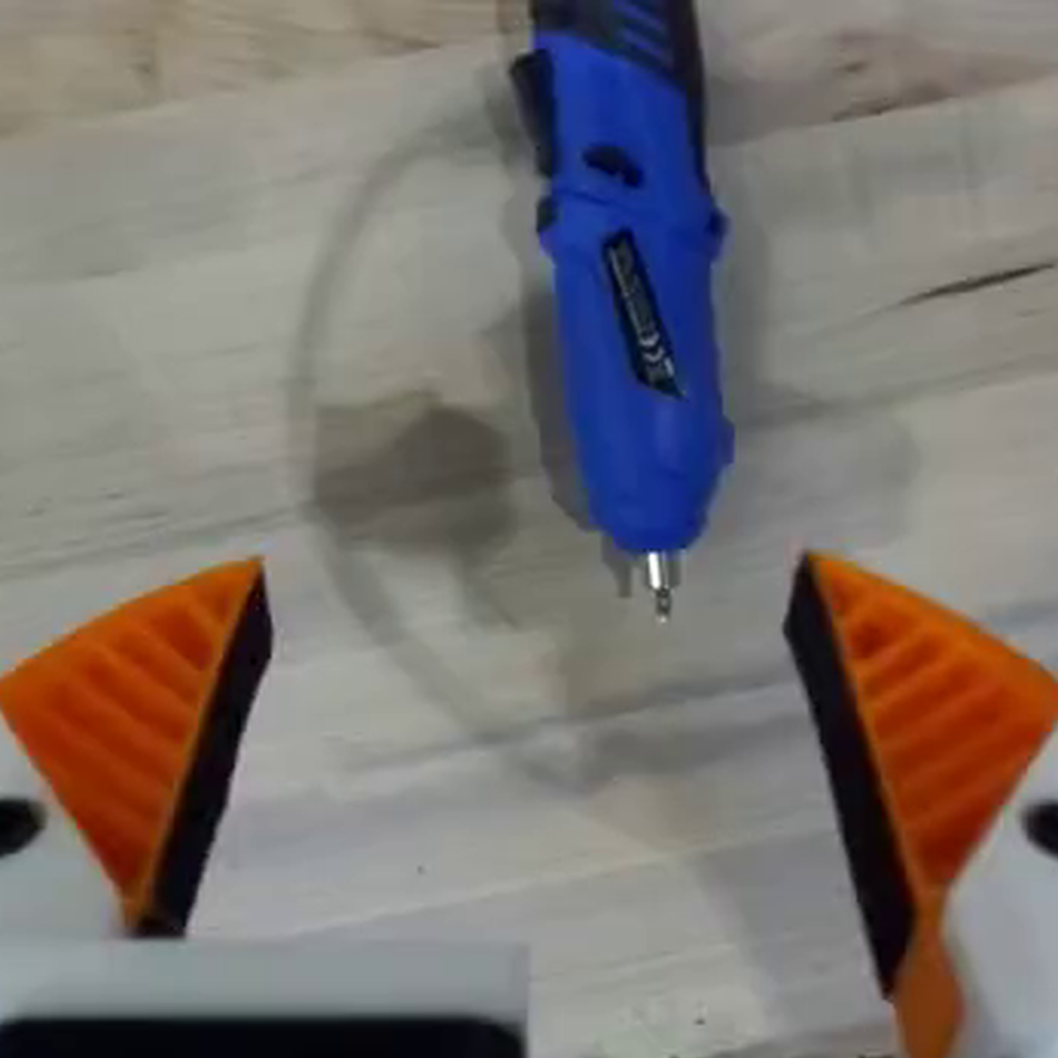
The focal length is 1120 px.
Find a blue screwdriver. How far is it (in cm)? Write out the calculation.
Position in the image: (608, 77)
Endpoints: (560, 315), (711, 295)
Apparent span = sqrt((711 - 560)^2 + (315 - 295)^2) = 152 px
Physical span: about 4.4 cm
Depth = focal length * physical span / apparent span = 1120 * 4.4 / 152 = 32.4 cm
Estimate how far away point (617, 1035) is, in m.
0.412
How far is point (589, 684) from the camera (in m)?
0.384
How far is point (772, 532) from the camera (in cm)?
37.6
